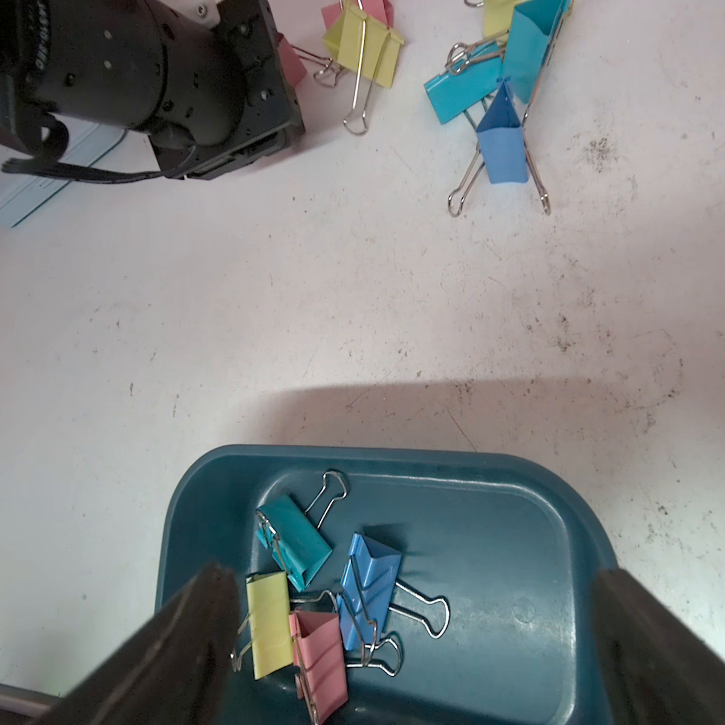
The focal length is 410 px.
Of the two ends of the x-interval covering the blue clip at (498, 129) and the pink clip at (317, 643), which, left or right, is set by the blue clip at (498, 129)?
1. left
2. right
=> 2. right
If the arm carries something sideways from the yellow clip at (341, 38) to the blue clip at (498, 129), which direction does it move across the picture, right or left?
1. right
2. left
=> 1. right
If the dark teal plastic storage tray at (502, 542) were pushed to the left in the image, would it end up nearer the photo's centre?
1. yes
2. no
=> 1. yes
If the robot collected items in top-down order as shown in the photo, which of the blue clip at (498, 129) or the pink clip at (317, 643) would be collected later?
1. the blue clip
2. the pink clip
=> 2. the pink clip
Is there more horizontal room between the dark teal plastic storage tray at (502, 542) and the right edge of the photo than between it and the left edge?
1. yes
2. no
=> 2. no
